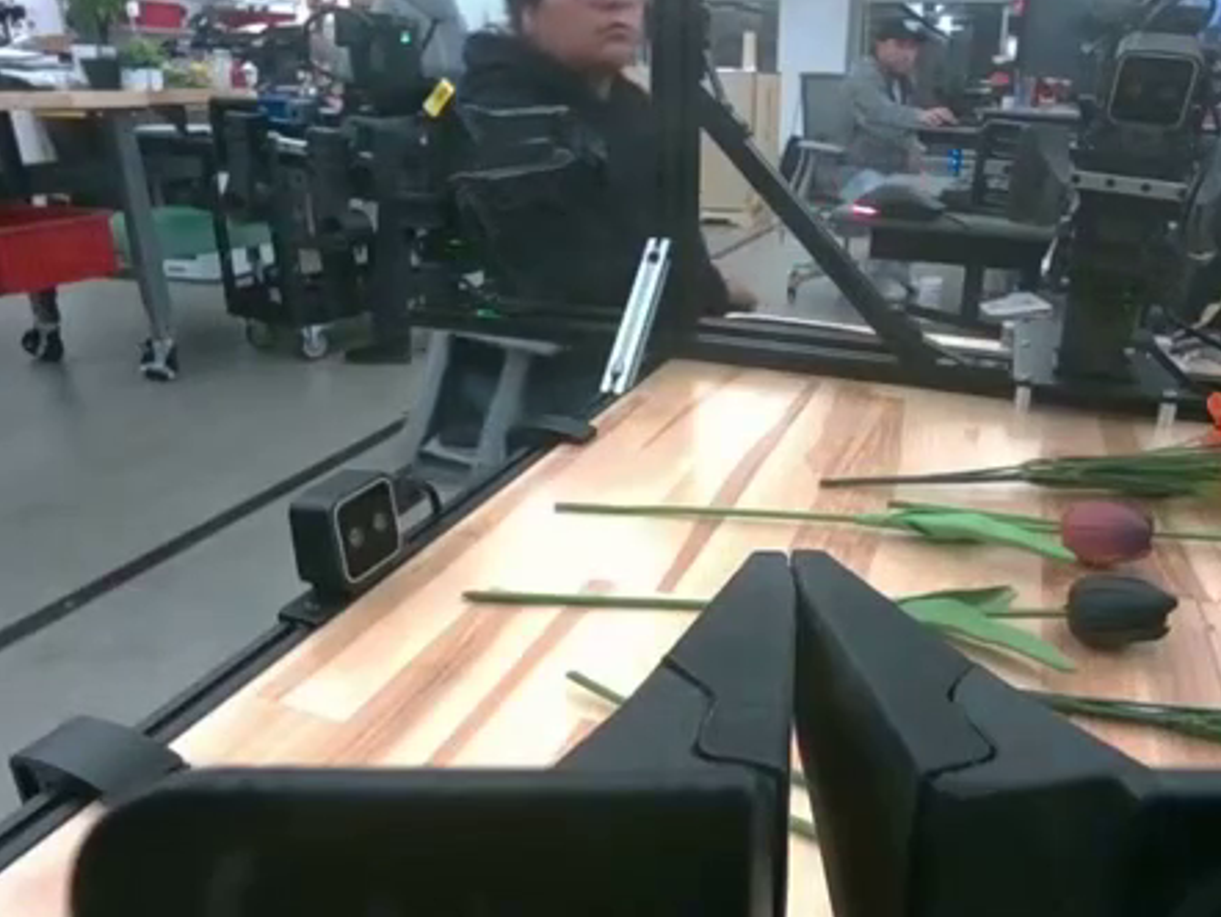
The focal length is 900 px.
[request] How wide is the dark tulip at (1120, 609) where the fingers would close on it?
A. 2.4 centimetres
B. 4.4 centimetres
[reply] B. 4.4 centimetres
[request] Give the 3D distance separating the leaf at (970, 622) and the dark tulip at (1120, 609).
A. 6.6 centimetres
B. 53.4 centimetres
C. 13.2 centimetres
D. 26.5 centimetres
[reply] A. 6.6 centimetres
